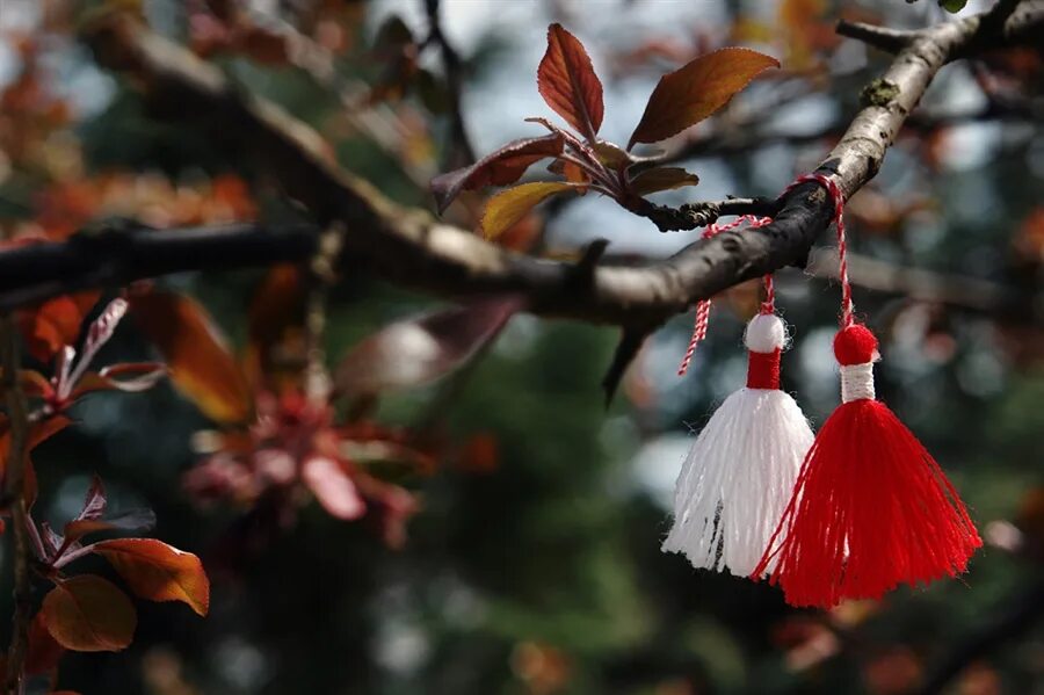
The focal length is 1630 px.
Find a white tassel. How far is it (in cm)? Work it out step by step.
Pixel: (741, 467)
Edge pixels: (709, 569), (781, 320)
Size in the image = √((781 - 709)² + (569 - 320)²) = 259 px
Actual size ≈ 5.1 cm
Depth = focal length · actual size / size in the image = 1630 · 5.1 / 259 = 32.1 cm
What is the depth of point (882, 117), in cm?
30.3
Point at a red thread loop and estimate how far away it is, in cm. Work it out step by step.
Pixel: (707, 303)
Edge pixels: (683, 375), (756, 217)
Size in the image = √((756 - 683)² + (375 - 217)²) = 174 px
Actual size ≈ 3.4 cm
Depth = focal length · actual size / size in the image = 1630 · 3.4 / 174 = 31.9 cm
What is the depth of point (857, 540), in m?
0.304
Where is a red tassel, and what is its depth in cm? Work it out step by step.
Pixel: (867, 501)
Edge pixels: (862, 596), (874, 337)
Size in the image = √((874 - 862)² + (596 - 337)²) = 259 px
Actual size ≈ 4.9 cm
Depth = focal length · actual size / size in the image = 1630 · 4.9 / 259 = 30.8 cm
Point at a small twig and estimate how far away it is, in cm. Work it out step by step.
Pixel: (877, 35)
Edge pixels: (838, 27), (912, 40)
Size in the image = √((912 - 838)² + (40 - 27)²) = 75 px
Actual size ≈ 1.6 cm
Depth = focal length · actual size / size in the image = 1630 · 1.6 / 75 = 34.8 cm
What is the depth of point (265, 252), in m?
0.224
